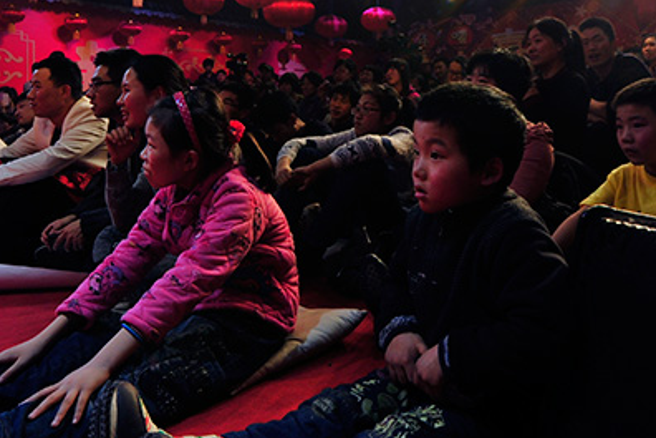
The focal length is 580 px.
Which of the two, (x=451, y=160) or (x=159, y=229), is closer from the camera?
(x=451, y=160)

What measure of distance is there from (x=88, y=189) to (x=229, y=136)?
5.75 feet

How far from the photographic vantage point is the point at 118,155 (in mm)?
2367

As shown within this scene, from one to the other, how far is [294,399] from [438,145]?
98 centimetres

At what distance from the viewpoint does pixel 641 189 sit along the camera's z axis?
183 centimetres

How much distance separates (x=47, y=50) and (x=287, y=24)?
420 cm

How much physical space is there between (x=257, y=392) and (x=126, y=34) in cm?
956

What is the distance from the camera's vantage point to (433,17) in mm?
12304

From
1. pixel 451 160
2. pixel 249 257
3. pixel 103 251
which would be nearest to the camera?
pixel 451 160

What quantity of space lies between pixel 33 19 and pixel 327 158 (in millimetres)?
8645

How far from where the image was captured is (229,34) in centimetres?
1218

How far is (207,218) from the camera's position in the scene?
1.68 m

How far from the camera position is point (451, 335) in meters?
1.22

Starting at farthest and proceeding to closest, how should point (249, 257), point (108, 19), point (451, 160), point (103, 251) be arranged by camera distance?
1. point (108, 19)
2. point (103, 251)
3. point (249, 257)
4. point (451, 160)

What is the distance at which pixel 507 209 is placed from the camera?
1.25m

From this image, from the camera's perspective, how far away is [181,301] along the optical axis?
1571 mm

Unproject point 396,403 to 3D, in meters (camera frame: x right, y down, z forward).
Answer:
(0.16, 0.40, 1.40)

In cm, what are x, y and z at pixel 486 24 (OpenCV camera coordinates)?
(335, -413, 1142)

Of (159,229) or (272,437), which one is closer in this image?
(272,437)

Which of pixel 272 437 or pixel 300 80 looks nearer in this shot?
pixel 272 437

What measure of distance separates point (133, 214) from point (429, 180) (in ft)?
5.63

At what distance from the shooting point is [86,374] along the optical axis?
4.84ft

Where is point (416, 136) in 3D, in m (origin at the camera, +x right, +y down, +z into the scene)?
(0.21, -0.20, 1.30)
